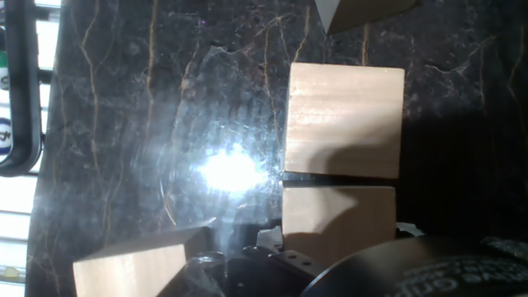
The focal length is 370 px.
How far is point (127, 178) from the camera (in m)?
0.254
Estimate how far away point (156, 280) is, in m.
0.193
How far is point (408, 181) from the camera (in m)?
0.252
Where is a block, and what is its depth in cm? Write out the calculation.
Position in the image: (345, 100)
Opposite edges: (287, 117), (401, 124)
Apparent span = sqrt((401 - 287)**2 + (124 - 117)**2) = 114 px
Real span ~ 6.1 cm
Depth = focal length * real span / apparent span = 370 * 6.1 / 114 = 19.8 cm
